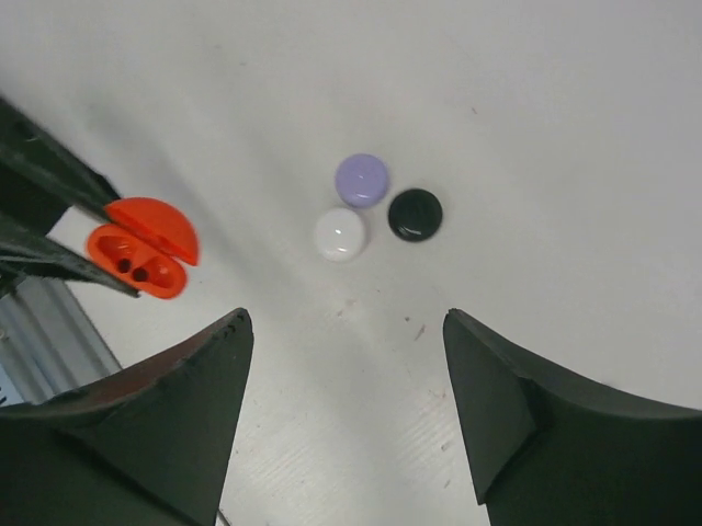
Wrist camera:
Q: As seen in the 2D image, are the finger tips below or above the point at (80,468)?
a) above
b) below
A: a
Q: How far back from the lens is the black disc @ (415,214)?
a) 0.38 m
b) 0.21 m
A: a
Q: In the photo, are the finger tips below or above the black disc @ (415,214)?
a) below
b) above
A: a
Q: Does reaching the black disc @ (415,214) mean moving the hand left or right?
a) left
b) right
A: b
